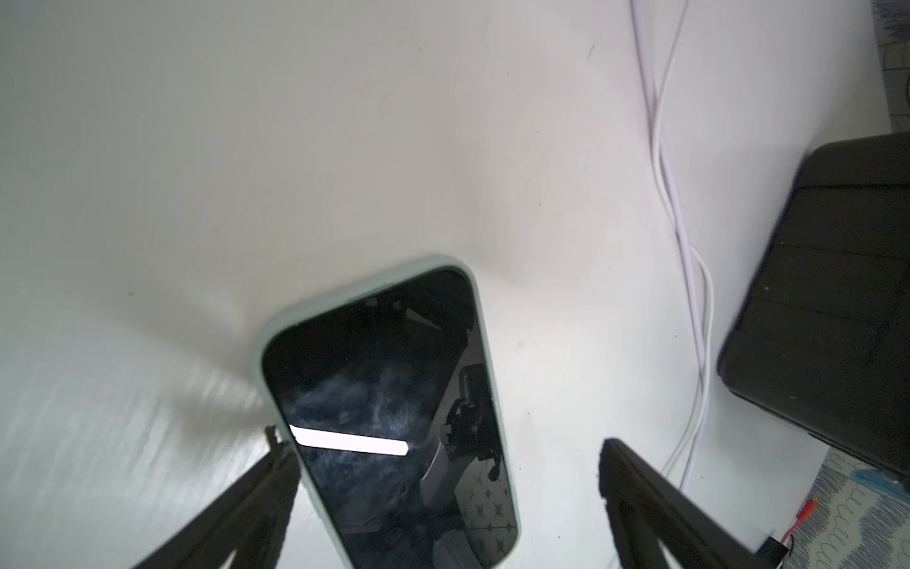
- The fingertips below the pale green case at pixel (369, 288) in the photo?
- yes
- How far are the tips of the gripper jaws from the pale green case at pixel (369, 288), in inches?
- 2.2 inches
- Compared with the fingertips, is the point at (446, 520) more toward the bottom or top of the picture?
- bottom
